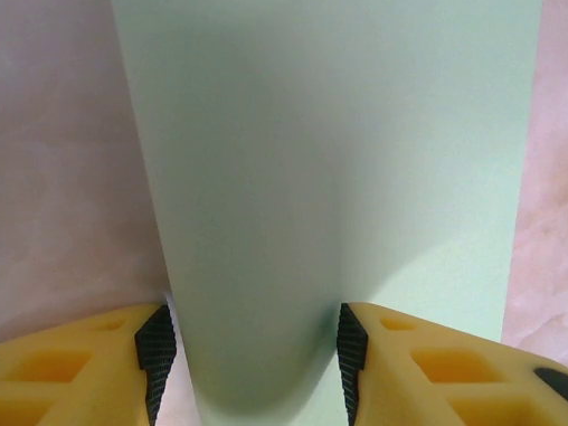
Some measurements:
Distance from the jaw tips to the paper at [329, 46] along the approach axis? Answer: 0.6 in.
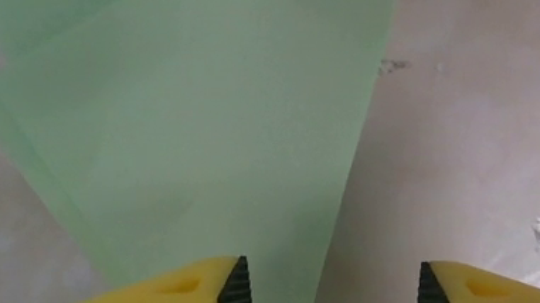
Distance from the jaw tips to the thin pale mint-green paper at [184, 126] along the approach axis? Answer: 1.6 in.
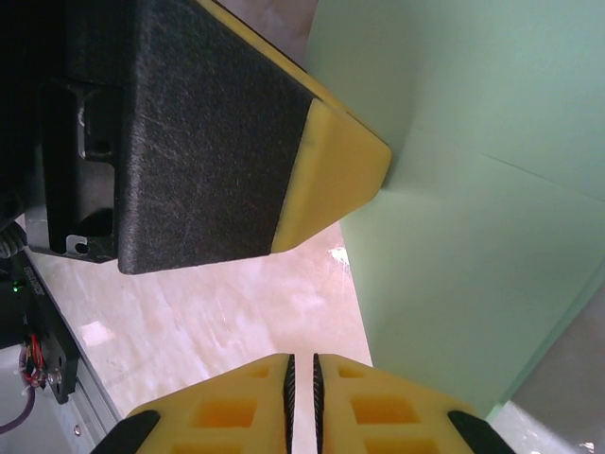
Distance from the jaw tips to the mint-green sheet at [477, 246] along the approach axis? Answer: 0.5 in.
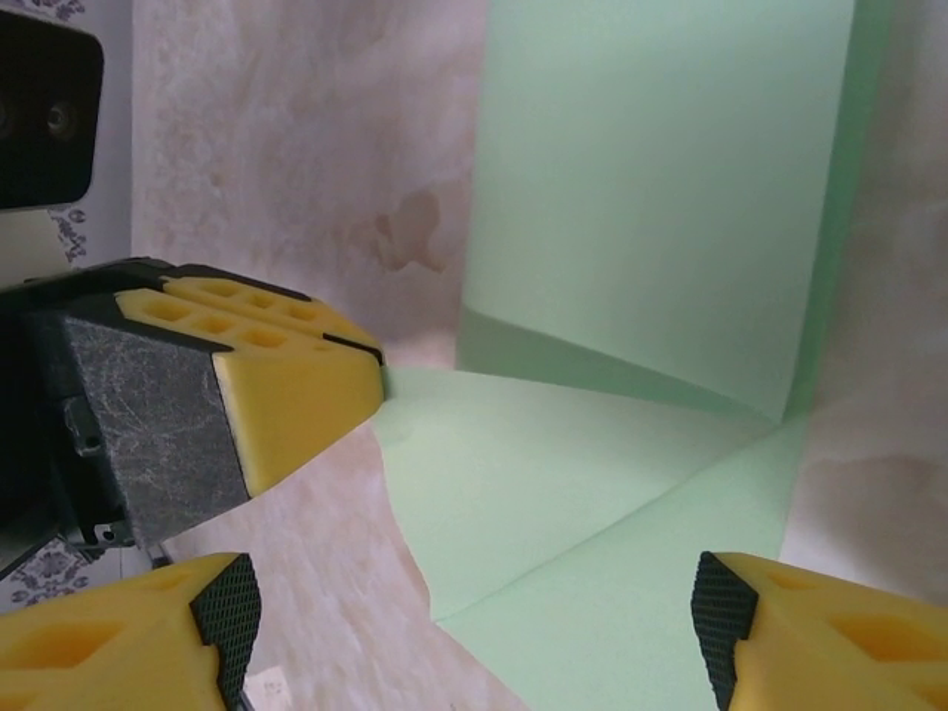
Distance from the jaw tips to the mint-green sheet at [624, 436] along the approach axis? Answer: 1.7 in.
